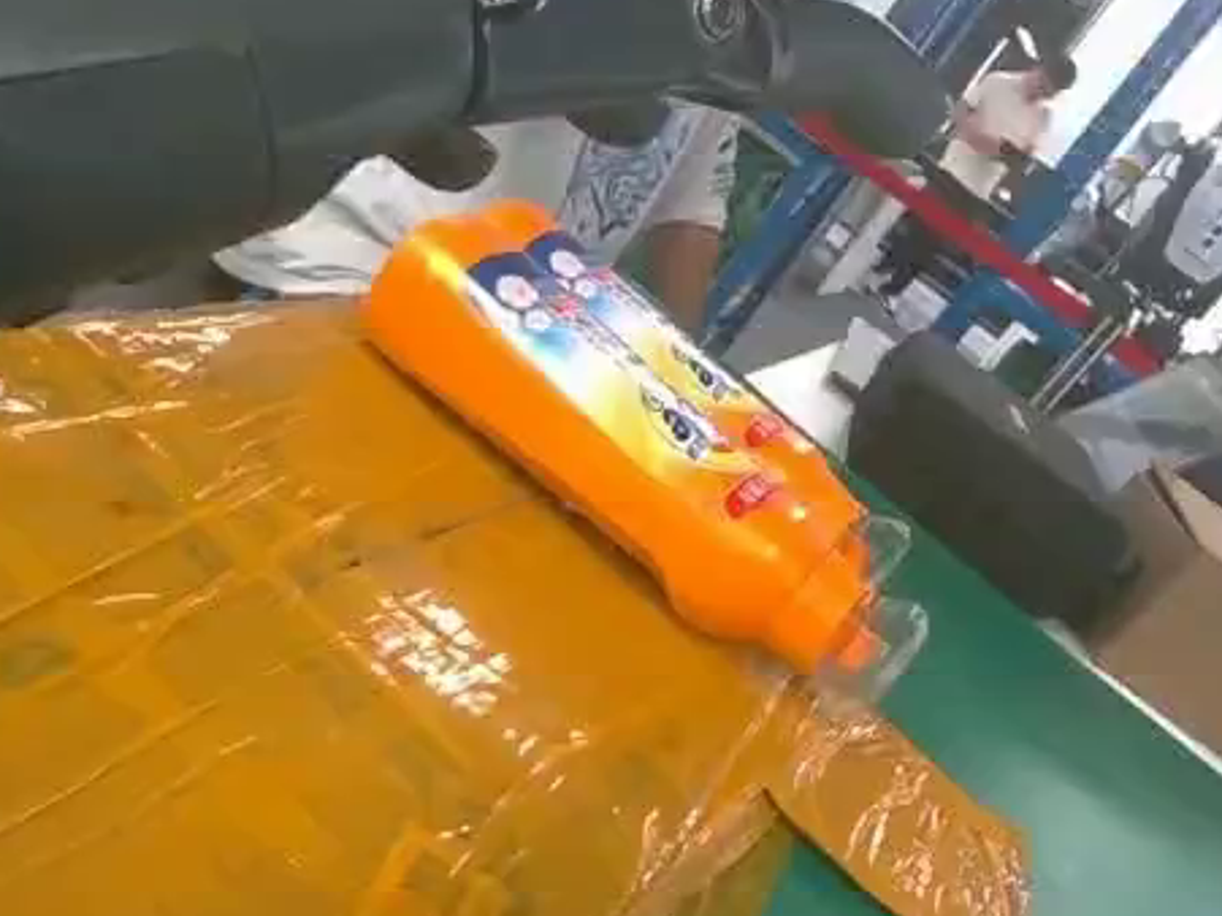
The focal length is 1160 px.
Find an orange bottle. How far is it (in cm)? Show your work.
Position in the image: (760, 556)
Edge pixels: (386, 265), (905, 656)
Apparent span = sqrt((905 - 386)**2 + (656 - 265)**2) = 650 px
Physical span ~ 29.5 cm
Distance from the camera = focal length * physical span / apparent span = 1160 * 29.5 / 650 = 52.6 cm
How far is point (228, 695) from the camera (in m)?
0.328
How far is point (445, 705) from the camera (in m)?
0.383
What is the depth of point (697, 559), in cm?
49.4
